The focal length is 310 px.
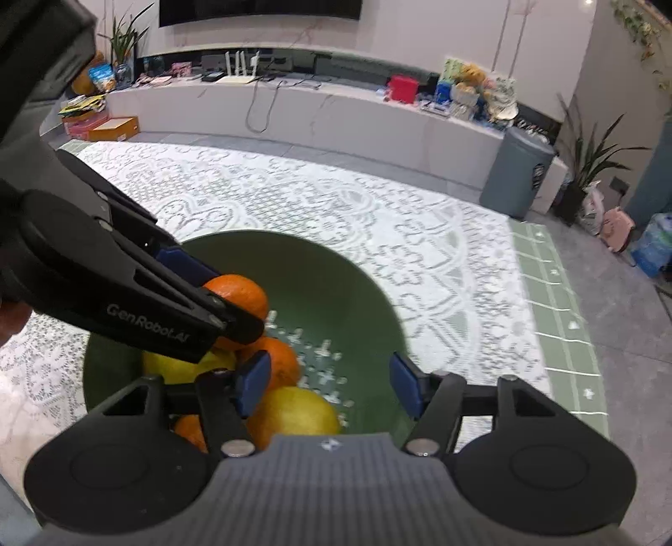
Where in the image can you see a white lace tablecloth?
(336,219)

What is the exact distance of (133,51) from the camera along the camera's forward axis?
1353 millimetres

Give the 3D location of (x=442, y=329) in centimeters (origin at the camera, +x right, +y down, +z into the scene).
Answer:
(10.6, 4.5, 28.7)

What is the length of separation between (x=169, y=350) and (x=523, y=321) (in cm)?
32.7

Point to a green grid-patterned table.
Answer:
[558,336]

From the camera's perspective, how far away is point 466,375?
0.831 feet

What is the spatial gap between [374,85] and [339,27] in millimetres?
384

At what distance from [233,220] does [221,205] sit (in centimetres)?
4.1

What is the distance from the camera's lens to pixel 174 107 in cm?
143.2

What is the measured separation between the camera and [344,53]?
53.13 inches

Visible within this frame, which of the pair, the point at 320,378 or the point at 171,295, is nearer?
the point at 171,295

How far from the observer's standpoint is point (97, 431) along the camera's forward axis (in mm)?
51

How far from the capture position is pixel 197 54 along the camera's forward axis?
144.1cm

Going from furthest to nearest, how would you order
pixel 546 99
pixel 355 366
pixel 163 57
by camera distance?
1. pixel 163 57
2. pixel 546 99
3. pixel 355 366

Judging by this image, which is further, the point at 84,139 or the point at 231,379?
the point at 84,139

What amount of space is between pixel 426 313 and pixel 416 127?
1.285 m

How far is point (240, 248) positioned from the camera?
233 mm

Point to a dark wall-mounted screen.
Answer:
[261, 8]

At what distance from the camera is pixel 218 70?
4.745 feet

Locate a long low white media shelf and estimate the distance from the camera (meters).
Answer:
[318, 113], 1.350 meters

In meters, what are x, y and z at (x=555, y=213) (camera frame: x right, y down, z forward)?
(1.265, -0.388, 1.412)
